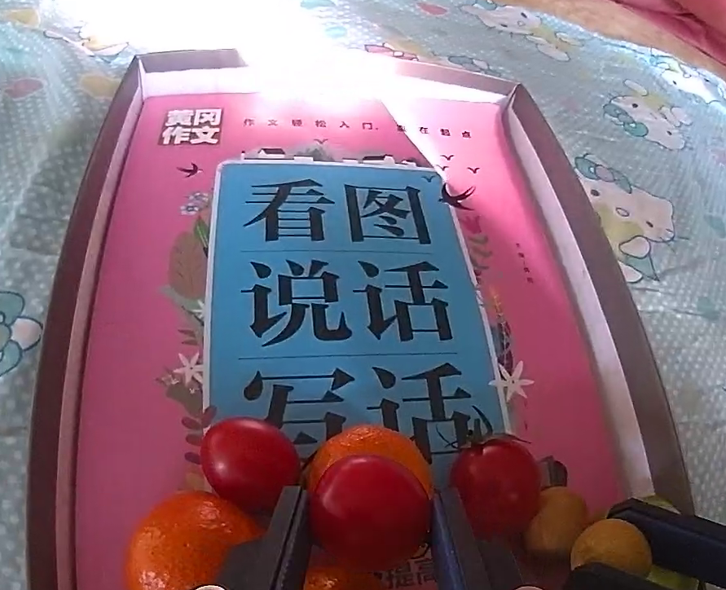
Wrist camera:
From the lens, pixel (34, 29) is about 10.2 in away.
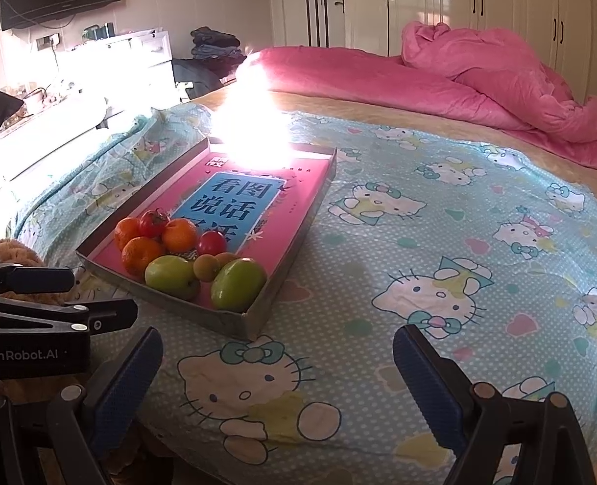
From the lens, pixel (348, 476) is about 6.0 in away.
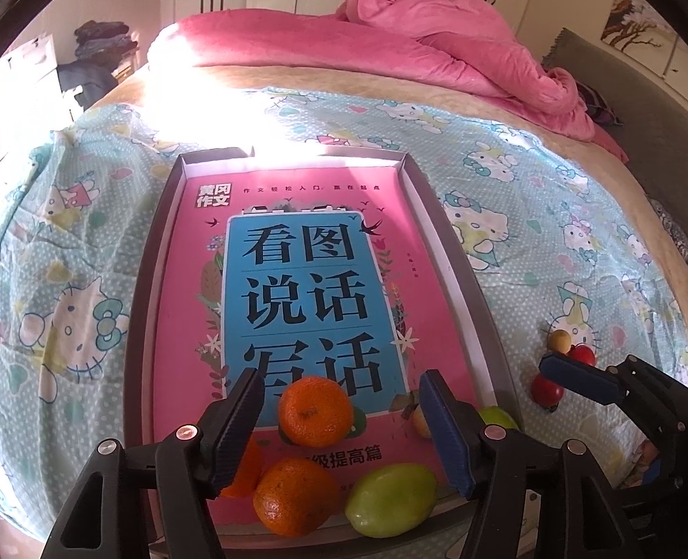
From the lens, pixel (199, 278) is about 7.4 in away.
